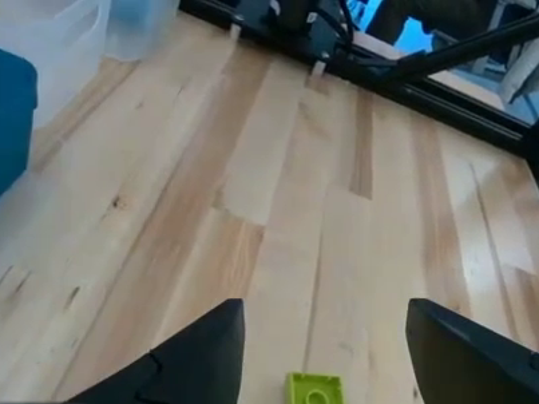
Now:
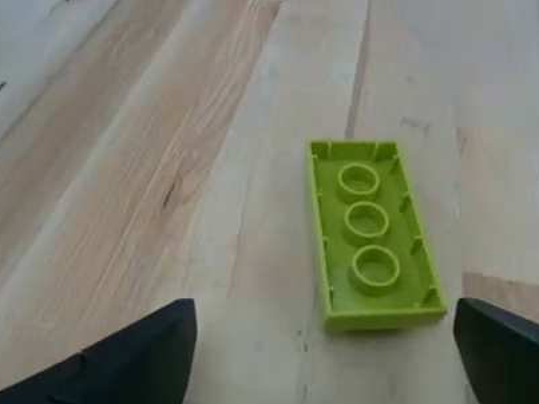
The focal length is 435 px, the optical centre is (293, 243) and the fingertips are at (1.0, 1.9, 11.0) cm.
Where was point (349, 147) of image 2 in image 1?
[313, 378]
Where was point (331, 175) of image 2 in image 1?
[301, 397]
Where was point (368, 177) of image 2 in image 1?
[322, 400]
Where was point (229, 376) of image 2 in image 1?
out of view
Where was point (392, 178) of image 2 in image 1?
[335, 401]
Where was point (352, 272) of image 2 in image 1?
out of view
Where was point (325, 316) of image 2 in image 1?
out of view
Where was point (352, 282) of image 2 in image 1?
out of view
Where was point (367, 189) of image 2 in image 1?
out of view
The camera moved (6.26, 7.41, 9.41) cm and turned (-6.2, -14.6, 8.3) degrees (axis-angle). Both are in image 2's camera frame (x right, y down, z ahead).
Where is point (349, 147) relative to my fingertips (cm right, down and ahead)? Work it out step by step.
Match in image 1: (313, 378)
Lens distortion: small
With the camera's turn undone = (313, 378) rotated by (6.2, 14.6, -8.3) degrees = (442, 321)
Disparity in y = 321 - 147 = 174 px
Pixels from centre = 321 - 243 = 78 px
Depth = (focal length × move down - pixels from centre × move ahead) / disparity = (435 × 7.41 - 78 × 9.41) / 174 = (3223.35 - 733.98) / 174 = 2489.37 / 174 = 14.3 cm
Right of the camera = (x - centre x) × depth / focal length = (349 - 293) × 14.3 / 435 = 1.8 cm
Down from the camera = (y - centre y) × depth / focal length = (147 - 243) × 14.3 / 435 = -3.2 cm
From the fingertips = (right, down, depth) - fingertips = (1.8, -3.2, 14.3) - (1.0, 1.9, 11.0) = (0.8, -5.1, 3.3) cm
Between the fingers? no
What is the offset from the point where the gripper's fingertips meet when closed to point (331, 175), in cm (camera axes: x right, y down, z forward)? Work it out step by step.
Match in image 1: (301, 397)
Lens distortion: small
With the camera's turn undone = (301, 397) rotated by (6.2, 14.6, -8.3) degrees = (432, 340)
Disparity in y = 340 - 175 = 165 px
Pixels from centre = 340 - 243 = 97 px
Depth = (focal length × move down - pixels from centre × move ahead) / disparity = (435 × 7.41 - 97 × 9.41) / 165 = (3223.35 - 912.77) / 165 = 2310.58 / 165 = 14.0 cm
Right of the camera = (x - centre x) × depth / focal length = (331 - 293) × 14.0 / 435 = 1.2 cm
Down from the camera = (y - centre y) × depth / focal length = (175 - 243) × 14.0 / 435 = -2.2 cm
From the fingertips = (right, down, depth) - fingertips = (1.2, -2.2, 14.0) - (1.0, 1.9, 11.0) = (0.2, -4.1, 3.0) cm
Between the fingers? no
